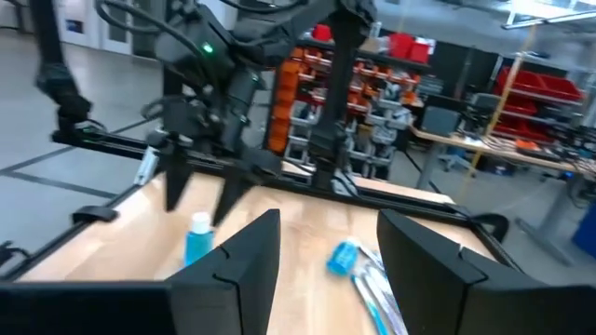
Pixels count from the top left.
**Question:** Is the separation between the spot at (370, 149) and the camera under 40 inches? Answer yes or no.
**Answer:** no

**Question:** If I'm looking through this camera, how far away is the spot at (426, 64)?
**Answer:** 209.0 centimeters

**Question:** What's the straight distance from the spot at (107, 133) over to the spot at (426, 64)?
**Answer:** 202.9 centimeters

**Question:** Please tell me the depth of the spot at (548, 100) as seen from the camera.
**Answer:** 422.8 centimeters

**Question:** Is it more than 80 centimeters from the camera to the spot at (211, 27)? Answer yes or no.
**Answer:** no

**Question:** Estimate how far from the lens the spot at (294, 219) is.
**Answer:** 59.5 centimeters

